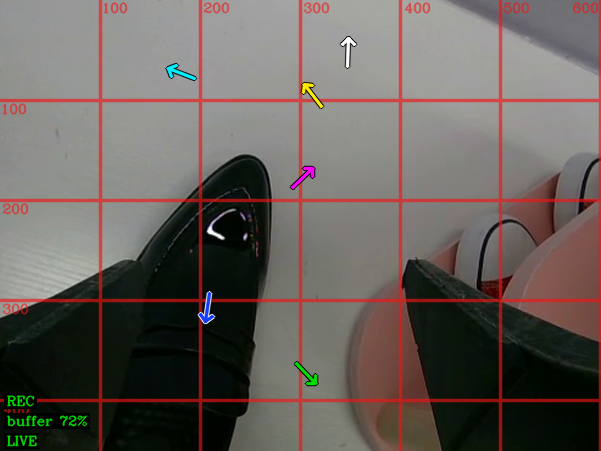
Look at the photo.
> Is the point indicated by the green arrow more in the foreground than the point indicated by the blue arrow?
no
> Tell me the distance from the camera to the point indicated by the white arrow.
46.4 centimeters
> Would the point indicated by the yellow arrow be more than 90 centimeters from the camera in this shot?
no
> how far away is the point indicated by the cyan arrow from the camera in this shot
39.7 centimeters
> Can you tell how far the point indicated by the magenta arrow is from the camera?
42.1 centimeters
